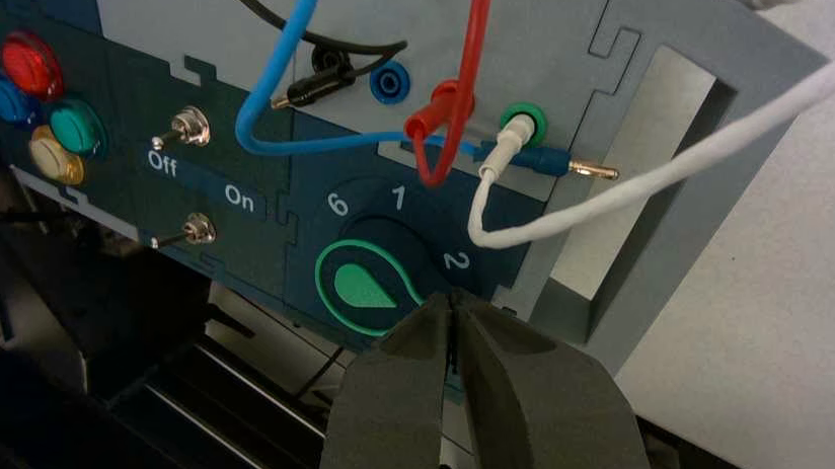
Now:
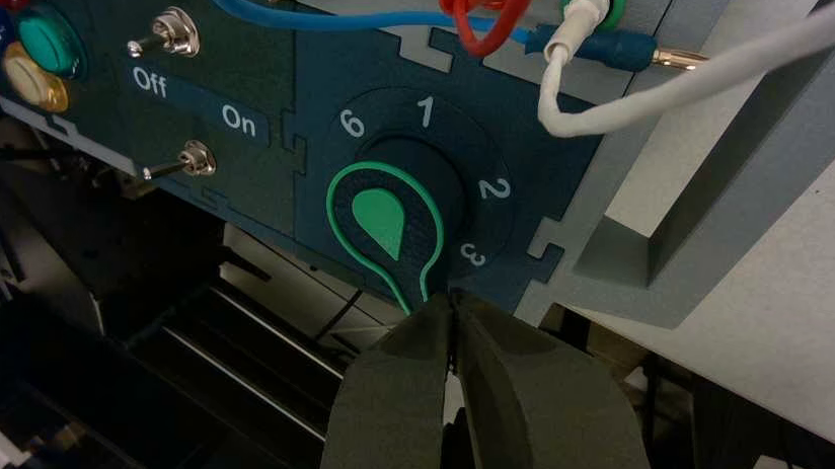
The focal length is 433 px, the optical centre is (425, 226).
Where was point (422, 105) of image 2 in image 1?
[395, 192]
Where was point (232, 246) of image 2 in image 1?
[218, 304]
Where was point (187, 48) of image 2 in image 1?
[199, 139]
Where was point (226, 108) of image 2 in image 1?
[229, 188]
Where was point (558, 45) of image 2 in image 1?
[488, 169]
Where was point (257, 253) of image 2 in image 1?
[242, 310]
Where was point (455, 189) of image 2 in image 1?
[423, 261]
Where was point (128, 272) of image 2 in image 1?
[117, 331]
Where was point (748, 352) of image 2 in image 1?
[697, 402]
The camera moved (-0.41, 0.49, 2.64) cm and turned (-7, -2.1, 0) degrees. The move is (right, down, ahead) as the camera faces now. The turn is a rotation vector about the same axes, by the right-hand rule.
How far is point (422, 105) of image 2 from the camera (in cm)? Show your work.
Match in image 1: (395, 192)
Lens distortion: small
Without the rotation = (395, 192) rotated by (7, 2.1, 0) degrees = (411, 138)
Parallax in y = 138 - 105 = 33 px
Pixels from centre = 138 - 226 = -88 px
Depth = (focal length · move down - pixels from centre · move ahead) / parallax = (433 · 0.49 - (-88) · 2.64) / 33 = (212.17 - (-232.32)) / 33 = 444.49 / 33 = 13.5 cm
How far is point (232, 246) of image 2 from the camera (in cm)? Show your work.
Match in image 1: (218, 304)
Lens distortion: small
Without the rotation = (218, 304) rotated by (7, 2.1, 0) degrees = (240, 249)
Parallax in x = 240 - 232 = 8 px, too small to triangulate
Depth by eye ≈ 41.4 cm
